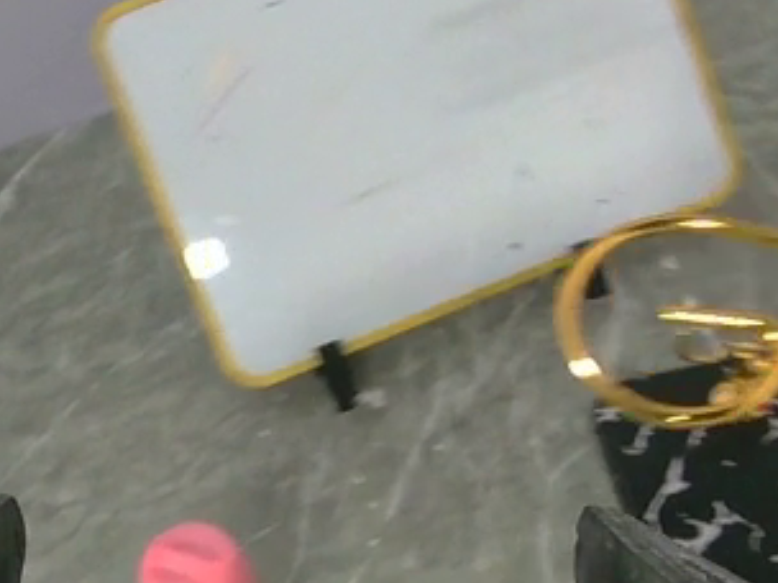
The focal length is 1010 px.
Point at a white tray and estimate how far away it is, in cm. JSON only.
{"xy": [377, 129], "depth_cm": 52.5}
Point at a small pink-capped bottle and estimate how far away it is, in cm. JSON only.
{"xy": [195, 581], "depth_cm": 38.4}
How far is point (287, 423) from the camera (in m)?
0.552
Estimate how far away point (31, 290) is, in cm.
62.3
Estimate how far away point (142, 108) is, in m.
0.516
